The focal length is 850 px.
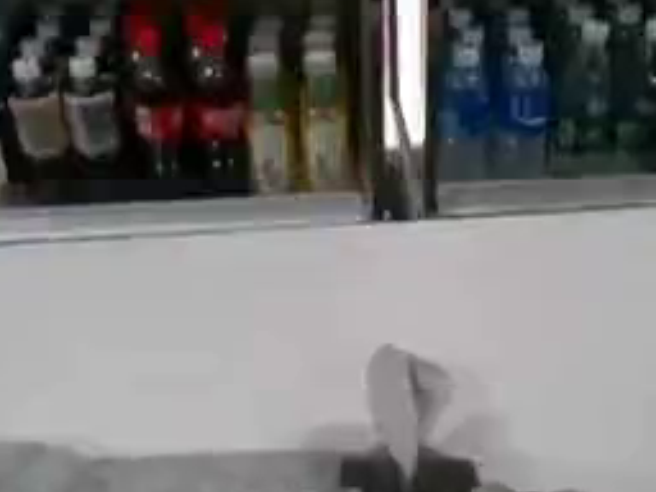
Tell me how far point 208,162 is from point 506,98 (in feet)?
1.316

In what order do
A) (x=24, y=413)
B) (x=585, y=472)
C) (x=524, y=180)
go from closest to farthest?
(x=585, y=472) < (x=24, y=413) < (x=524, y=180)

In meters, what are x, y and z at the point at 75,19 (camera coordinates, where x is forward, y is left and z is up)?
(1.187, 0.338, 0.304)

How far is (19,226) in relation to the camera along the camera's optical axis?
1.121 m

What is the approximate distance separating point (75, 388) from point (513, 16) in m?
0.975

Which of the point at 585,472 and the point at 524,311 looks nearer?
the point at 585,472

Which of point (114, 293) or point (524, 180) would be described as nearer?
point (114, 293)

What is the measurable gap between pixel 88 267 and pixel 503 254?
13.9cm

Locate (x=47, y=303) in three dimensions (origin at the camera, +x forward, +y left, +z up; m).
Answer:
(0.277, 0.089, -0.019)

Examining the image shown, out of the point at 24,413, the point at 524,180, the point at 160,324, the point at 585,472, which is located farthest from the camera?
the point at 524,180

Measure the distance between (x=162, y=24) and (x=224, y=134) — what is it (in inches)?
6.13

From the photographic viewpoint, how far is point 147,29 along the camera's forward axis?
109.3 cm

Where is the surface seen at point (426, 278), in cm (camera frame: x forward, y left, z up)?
(27.1, -3.2, -1.0)

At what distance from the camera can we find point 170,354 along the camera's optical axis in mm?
251

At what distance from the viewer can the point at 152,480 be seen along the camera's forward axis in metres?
0.213

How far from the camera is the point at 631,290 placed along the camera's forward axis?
258mm

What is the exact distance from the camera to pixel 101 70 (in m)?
1.109

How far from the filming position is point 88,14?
46.74 inches

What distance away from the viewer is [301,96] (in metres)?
1.132

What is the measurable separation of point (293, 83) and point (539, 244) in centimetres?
88.6

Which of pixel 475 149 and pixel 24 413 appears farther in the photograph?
pixel 475 149

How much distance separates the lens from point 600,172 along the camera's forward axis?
1113 mm

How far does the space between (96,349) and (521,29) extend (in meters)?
0.946
